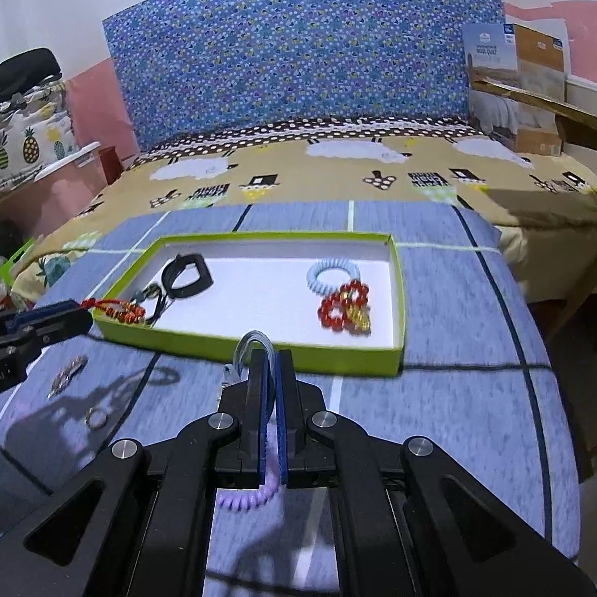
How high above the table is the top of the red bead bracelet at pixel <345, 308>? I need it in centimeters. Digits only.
2.4

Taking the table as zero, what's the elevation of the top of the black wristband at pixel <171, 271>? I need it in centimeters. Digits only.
1.9

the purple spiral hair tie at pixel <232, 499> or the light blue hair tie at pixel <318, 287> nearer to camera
purple spiral hair tie

